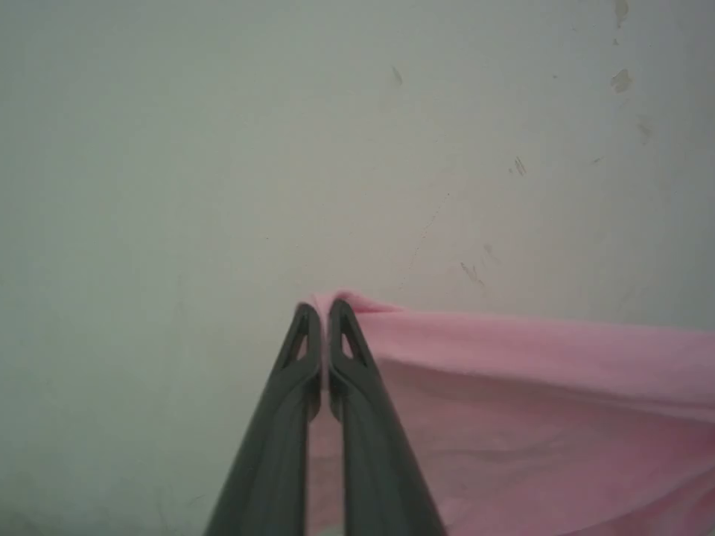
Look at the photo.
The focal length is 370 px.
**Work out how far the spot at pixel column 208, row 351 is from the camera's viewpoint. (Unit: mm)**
314 millimeters, roughly.

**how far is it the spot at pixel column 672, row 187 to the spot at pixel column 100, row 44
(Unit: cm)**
Around 44.2 centimeters, point to point.

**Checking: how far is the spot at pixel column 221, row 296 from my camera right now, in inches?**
Roughly 11.7 inches.

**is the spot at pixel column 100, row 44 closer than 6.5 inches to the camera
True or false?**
false

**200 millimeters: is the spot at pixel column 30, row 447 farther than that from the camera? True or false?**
true

